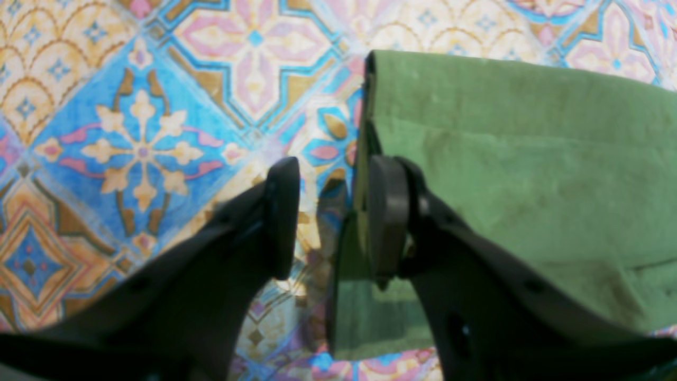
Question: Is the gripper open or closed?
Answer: Open.

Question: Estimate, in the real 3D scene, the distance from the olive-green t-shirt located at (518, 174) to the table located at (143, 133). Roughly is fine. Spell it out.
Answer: Twenty-three centimetres

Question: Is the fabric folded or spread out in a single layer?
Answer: It is folded, with layers overlapping.

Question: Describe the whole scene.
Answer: A dark two-fingered gripper reaches in from the bottom of the view, over a surface covered in a colourful floral tile pattern of blue, pink, orange and white. A piece of green cloth lies on the right side, partly behind the gripper's right finger.

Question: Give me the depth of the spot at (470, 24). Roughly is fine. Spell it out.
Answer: Eighteen centimetres

